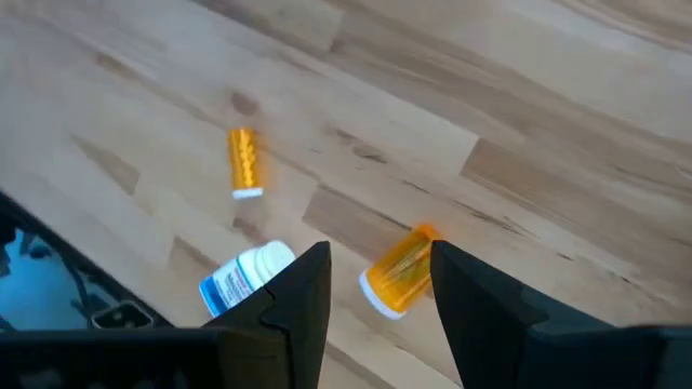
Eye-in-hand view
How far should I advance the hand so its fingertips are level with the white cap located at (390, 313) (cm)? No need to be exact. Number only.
12
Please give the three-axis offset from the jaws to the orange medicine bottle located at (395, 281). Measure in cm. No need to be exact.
right 2, down 10, forward 13
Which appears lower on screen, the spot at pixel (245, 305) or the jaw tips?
the spot at pixel (245, 305)
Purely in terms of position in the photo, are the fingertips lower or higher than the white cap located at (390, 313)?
higher
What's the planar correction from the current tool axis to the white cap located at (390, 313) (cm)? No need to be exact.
right 2, down 12
